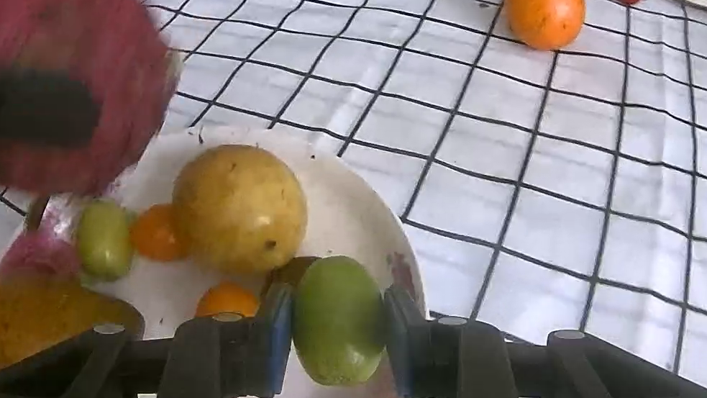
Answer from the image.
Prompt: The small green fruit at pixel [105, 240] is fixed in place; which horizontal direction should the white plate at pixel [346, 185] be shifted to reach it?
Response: Left.

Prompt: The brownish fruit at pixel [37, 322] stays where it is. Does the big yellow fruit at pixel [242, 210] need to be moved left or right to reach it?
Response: Left.

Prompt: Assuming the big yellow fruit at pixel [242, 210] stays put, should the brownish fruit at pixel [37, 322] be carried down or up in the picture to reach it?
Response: Up.

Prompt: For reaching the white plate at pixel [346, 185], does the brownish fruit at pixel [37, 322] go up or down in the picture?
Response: Up.

